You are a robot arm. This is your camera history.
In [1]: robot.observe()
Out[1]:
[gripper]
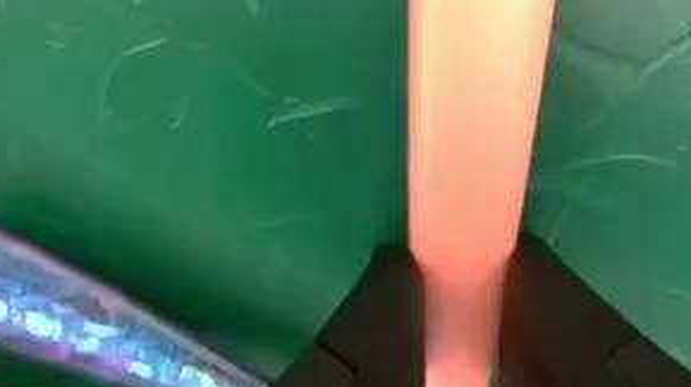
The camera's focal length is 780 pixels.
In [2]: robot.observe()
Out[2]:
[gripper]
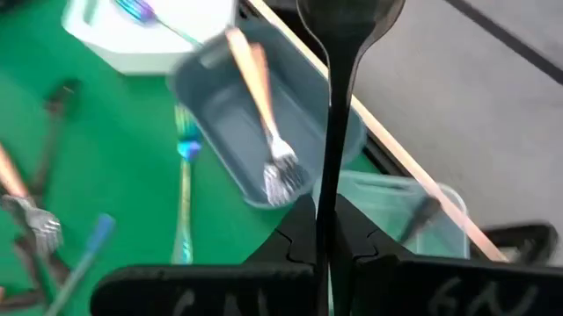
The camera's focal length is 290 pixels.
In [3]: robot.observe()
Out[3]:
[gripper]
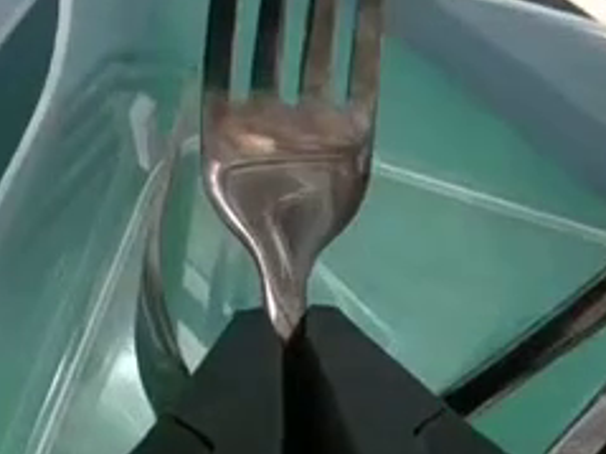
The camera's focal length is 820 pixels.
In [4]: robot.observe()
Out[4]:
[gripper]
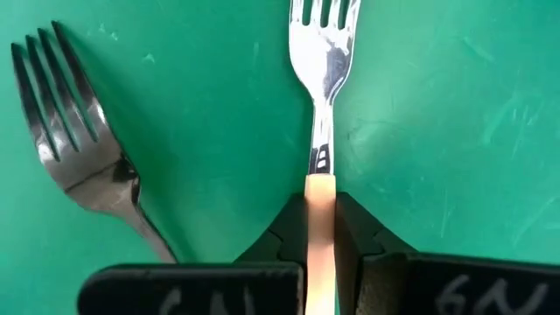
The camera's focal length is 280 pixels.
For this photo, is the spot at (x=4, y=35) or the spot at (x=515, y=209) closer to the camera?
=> The spot at (x=4, y=35)
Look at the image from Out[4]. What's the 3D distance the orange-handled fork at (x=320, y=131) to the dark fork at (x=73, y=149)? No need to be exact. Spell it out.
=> Eight centimetres
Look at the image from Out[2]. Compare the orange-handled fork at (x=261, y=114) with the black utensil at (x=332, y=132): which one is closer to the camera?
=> The black utensil
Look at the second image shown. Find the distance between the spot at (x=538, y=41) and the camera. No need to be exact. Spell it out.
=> One hundred forty-two centimetres
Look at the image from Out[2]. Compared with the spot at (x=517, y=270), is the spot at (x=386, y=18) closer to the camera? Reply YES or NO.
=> NO
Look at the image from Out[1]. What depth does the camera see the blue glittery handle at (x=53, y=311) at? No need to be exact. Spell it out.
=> Nine centimetres
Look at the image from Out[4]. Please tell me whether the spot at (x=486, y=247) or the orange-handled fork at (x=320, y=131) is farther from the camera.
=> The spot at (x=486, y=247)
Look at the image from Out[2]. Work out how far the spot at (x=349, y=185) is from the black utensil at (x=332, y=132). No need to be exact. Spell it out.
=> Twenty-three centimetres
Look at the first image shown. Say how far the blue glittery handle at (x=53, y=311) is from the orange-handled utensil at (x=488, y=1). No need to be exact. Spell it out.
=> Six centimetres
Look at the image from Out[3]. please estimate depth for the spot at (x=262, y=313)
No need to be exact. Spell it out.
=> Ten centimetres
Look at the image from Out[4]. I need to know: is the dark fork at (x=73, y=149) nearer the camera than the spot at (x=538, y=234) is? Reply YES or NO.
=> YES
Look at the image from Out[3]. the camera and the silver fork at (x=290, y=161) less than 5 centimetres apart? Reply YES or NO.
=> NO
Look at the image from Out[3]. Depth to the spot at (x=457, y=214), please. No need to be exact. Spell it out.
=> Eighteen centimetres
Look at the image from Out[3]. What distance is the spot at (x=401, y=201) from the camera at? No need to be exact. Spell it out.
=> Eighteen centimetres
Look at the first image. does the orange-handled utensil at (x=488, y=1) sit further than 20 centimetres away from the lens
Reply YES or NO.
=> NO
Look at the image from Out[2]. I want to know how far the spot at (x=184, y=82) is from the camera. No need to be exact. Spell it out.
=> Thirty-four centimetres
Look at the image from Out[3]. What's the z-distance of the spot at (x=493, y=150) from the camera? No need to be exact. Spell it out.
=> Eighteen centimetres
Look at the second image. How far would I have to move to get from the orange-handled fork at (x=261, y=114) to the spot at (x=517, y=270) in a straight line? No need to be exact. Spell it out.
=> Thirty-three centimetres
